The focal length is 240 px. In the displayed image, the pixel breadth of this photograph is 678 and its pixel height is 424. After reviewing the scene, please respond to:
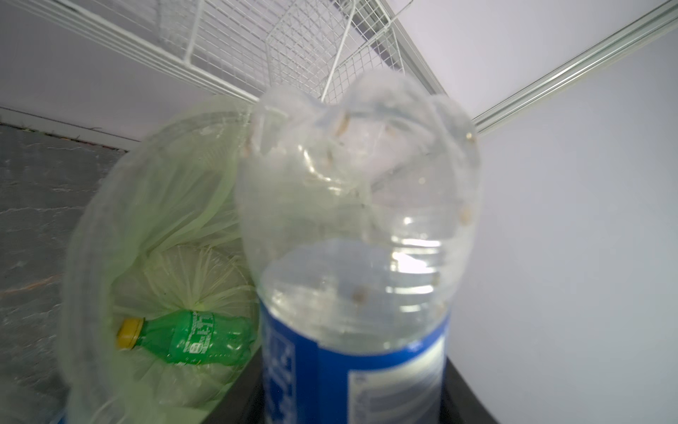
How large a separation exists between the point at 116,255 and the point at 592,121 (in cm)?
76.9

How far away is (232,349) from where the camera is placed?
0.337 metres

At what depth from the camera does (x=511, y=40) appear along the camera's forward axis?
0.415 m

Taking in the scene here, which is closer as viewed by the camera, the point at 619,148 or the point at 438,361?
the point at 438,361

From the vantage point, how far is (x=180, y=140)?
154 millimetres

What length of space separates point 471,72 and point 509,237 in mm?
368

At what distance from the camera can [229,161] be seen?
0.218m

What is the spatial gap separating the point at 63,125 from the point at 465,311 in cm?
84.9

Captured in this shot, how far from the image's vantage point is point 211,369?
32.6 cm

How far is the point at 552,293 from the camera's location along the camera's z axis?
524mm

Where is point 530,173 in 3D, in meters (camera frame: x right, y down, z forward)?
(0.444, -0.078, 0.559)

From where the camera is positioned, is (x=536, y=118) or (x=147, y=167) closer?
(x=147, y=167)

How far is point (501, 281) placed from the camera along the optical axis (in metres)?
0.581

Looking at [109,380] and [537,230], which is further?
[537,230]

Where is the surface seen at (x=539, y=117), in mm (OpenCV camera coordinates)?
(460, -200, 555)

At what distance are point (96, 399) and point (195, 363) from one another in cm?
26.7

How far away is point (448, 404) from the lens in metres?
0.062

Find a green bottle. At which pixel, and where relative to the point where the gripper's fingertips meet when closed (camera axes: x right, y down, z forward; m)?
(190,337), offset (-0.189, 0.100, 0.202)
